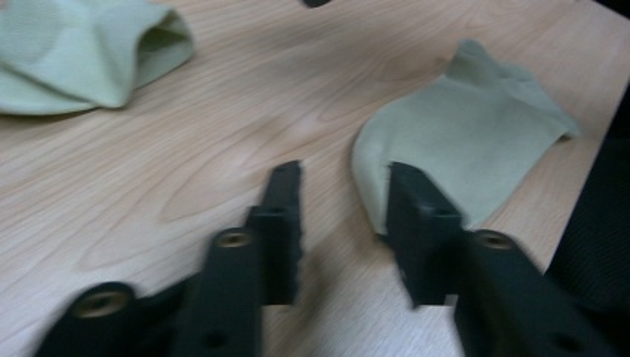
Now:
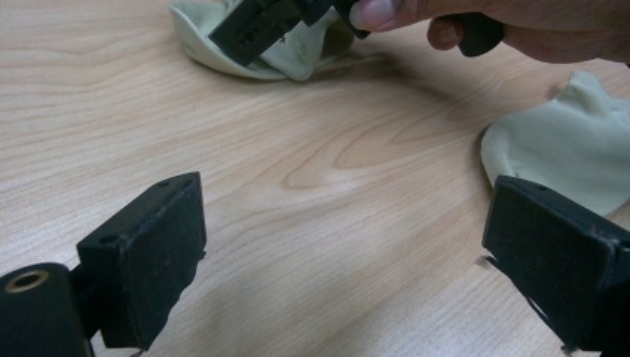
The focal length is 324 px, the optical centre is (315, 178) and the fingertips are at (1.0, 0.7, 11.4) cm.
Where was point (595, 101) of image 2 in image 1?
[481, 71]
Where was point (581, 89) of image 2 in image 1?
[467, 60]
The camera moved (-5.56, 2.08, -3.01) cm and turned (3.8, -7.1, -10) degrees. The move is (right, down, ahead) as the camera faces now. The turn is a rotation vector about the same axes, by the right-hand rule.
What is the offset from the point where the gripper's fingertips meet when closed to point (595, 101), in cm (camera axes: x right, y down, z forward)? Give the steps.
Match in image 1: (481, 71)
Lens distortion: small
Without the rotation = (481, 71) rotated by (-3.8, 7.1, 10) degrees = (548, 123)
Parallax in x = 548 - 595 = -47 px
Pixels from centre = 548 - 315 = 233 px
Depth = (focal length * move right - pixels from centre * move ahead) / parallax = (324 * (-5.56) - 233 * (-3.01)) / (-47) = (-1801.44 - (-701.33)) / (-47) = -1100.11 / (-47) = 23.4 cm
Right of the camera ~ 20.5 cm
Down from the camera ~ -5.6 cm
From the fingertips = (right, down, depth) - fingertips = (20.5, -5.6, 23.4) - (1.0, 0.7, 11.4) = (19.5, -6.3, 12.0) cm
If I closed now, would that point be between the fingertips? no
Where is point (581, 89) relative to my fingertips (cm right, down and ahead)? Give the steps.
Match in image 1: (467, 60)
Lens distortion: small
Without the rotation = (467, 60) rotated by (-3.8, 7.1, 10) degrees = (533, 109)
Parallax in x = 533 - 581 = -48 px
Pixels from centre = 533 - 315 = 218 px
Depth = (focal length * move right - pixels from centre * move ahead) / parallax = (324 * (-5.56) - 218 * (-3.01)) / (-48) = (-1801.44 - (-656.18)) / (-48) = -1145.26 / (-48) = 23.9 cm
Right of the camera ~ 19.9 cm
Down from the camera ~ -6.6 cm
From the fingertips = (right, down, depth) - fingertips = (19.9, -6.6, 23.9) - (1.0, 0.7, 11.4) = (18.9, -7.3, 12.5) cm
If I closed now, would that point be between the fingertips? no
